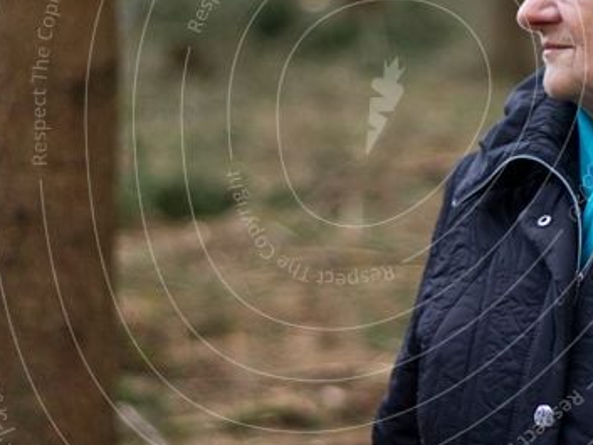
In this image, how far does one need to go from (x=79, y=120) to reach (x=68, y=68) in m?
0.13

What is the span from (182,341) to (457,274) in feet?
13.1

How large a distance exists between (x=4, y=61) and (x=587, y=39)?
1.46 meters

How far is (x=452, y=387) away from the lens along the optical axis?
2.37 metres

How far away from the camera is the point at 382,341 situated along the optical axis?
255 inches

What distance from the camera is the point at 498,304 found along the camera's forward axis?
231cm

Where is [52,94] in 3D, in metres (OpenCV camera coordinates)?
(-0.57, -0.30, 3.19)

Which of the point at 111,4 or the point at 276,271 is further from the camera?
the point at 276,271

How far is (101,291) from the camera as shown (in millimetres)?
3422

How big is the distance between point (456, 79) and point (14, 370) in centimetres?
1021

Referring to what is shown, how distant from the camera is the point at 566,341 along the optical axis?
222cm

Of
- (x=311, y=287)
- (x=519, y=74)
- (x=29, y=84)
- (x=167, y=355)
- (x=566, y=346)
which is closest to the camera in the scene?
(x=566, y=346)

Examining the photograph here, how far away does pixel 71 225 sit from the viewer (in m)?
3.31

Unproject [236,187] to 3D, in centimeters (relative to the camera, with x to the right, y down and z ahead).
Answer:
(-38, -22, 855)

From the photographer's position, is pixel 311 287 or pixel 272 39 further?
pixel 272 39

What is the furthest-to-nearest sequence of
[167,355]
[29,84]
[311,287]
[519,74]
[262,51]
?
[262,51], [519,74], [311,287], [167,355], [29,84]

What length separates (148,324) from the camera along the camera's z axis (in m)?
6.42

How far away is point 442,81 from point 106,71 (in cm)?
997

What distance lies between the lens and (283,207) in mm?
8835

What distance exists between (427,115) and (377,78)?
2.45 m

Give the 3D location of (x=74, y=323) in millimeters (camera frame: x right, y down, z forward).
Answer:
(-535, 243, 3351)

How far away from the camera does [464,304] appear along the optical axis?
2.37m

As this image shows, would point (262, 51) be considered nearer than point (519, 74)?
No
